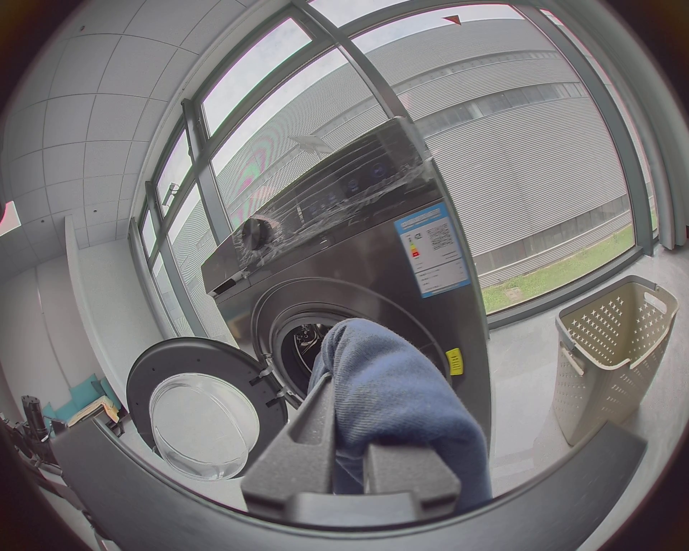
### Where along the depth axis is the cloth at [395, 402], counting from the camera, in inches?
2.2 in.

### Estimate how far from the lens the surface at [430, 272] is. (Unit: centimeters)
22.6 cm.

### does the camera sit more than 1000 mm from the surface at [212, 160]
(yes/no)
Yes.

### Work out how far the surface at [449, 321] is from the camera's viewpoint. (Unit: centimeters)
23.4 cm.

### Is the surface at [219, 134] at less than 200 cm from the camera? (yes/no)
Yes.

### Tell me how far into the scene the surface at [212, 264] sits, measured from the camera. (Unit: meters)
0.408 m.

